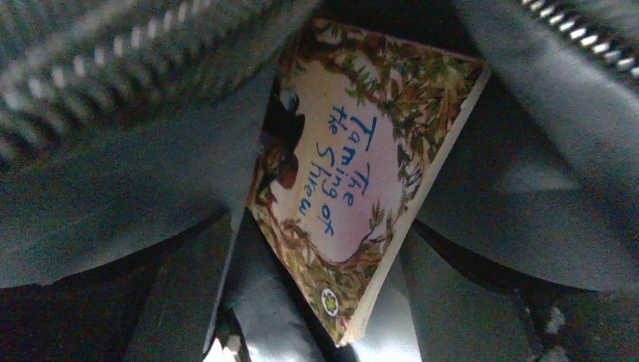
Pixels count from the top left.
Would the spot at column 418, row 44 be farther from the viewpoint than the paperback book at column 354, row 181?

No.

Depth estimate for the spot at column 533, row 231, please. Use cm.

About 12.9 cm.

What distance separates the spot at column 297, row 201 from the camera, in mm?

About 168 mm.

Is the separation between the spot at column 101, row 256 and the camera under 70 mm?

No.

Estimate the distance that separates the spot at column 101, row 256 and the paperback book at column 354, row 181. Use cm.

About 9.8 cm.

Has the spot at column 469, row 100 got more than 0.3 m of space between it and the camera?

No.

